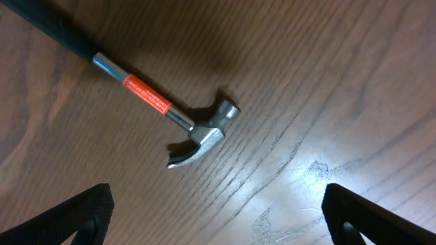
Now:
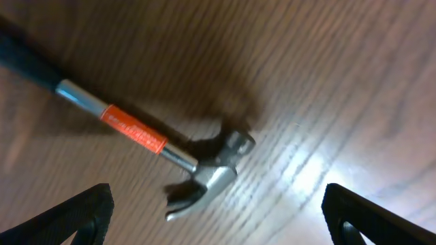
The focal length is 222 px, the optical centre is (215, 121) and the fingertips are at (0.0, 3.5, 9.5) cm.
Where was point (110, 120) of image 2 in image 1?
[130, 85]
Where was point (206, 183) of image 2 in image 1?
[200, 140]
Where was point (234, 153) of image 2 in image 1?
[223, 117]
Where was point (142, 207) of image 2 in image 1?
[149, 161]
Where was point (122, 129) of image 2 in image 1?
[138, 93]
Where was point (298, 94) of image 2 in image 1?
[278, 76]
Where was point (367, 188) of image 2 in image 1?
[335, 160]
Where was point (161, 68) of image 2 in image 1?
[171, 48]
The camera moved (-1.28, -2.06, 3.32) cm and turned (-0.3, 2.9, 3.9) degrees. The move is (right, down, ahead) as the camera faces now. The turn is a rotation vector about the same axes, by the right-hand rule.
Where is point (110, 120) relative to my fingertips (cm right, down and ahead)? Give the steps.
Match in image 1: (130, 85)
Lens distortion: small
Corrected for the turn = (130, 85) rotated by (0.3, -2.9, -3.9) degrees = (114, 89)
Parallax in y = 89 - 120 = -31 px
Pixels from centre = 89 - 121 = -32 px
Depth = (focal length × move down - pixels from centre × move ahead) / parallax = (222 × (-2.06) - (-32) × 3.32) / (-31) = (-457.32 - (-106.24)) / (-31) = -351.08 / (-31) = 11.3 cm
Right of the camera = (x - centre x) × depth / focal length = (110 - 215) × 11.3 / 222 = -5.3 cm
Down from the camera = (y - centre y) × depth / focal length = (120 - 121) × 11.3 / 222 = -0.1 cm
From the fingertips = (right, down, depth) - fingertips = (-5.3, -0.1, 11.3) - (0.0, 3.5, 9.5) = (-5.3, -3.6, 1.8) cm
Would closing now pinch that exact spot? no
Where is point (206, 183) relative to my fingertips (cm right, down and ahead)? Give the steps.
Match in image 1: (200, 140)
Lens distortion: small
Corrected for the turn = (200, 140) rotated by (0.3, -2.9, -3.9) degrees = (190, 140)
Parallax in y = 140 - 183 = -43 px
Pixels from centre = 140 - 121 = 19 px
Depth = (focal length × move down - pixels from centre × move ahead) / parallax = (222 × (-2.06) - 19 × 3.32) / (-43) = (-457.32 - 63.08) / (-43) = -520.4 / (-43) = 12.1 cm
Right of the camera = (x - centre x) × depth / focal length = (206 - 215) × 12.1 / 222 = -0.5 cm
Down from the camera = (y - centre y) × depth / focal length = (183 - 121) × 12.1 / 222 = 3.4 cm
From the fingertips = (right, down, depth) - fingertips = (-0.5, 3.4, 12.1) - (0.0, 3.5, 9.5) = (-0.5, -0.1, 2.6) cm
Would closing now pinch that exact spot? no
